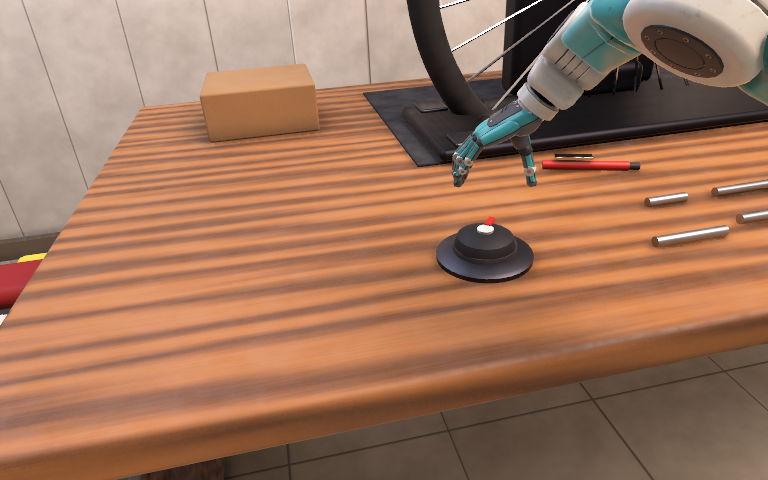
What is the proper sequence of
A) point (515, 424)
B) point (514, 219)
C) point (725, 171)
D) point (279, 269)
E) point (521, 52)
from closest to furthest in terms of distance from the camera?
point (279, 269)
point (514, 219)
point (725, 171)
point (521, 52)
point (515, 424)

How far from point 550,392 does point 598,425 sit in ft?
0.480

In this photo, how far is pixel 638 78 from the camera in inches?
46.73

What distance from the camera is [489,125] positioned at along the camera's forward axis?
55.4 cm

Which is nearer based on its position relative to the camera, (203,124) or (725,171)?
(725,171)

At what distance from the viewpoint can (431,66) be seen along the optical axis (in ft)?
3.425

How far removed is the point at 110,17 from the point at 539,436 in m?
1.969

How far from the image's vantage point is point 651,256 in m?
0.657

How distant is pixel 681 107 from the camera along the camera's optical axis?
1.076 metres

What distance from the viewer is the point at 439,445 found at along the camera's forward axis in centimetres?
132.3

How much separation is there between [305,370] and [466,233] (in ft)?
0.865

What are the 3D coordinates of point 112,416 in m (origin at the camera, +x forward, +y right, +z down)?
(0.475, -0.239, 0.156)

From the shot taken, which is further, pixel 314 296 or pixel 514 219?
pixel 514 219

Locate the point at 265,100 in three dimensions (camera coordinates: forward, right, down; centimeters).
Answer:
(109.4, -24.1, -28.3)

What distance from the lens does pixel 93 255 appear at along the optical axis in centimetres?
72.7

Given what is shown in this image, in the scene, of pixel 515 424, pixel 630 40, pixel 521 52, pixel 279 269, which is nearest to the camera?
pixel 630 40

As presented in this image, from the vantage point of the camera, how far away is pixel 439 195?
83.9 cm

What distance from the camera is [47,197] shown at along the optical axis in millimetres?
2184

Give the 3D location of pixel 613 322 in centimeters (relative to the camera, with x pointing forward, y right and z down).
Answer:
(55.2, 23.5, 8.5)

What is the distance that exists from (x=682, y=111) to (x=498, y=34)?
1362mm

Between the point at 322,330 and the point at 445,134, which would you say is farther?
the point at 445,134

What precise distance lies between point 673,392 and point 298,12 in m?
1.795

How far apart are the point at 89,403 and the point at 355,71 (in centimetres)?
192.1
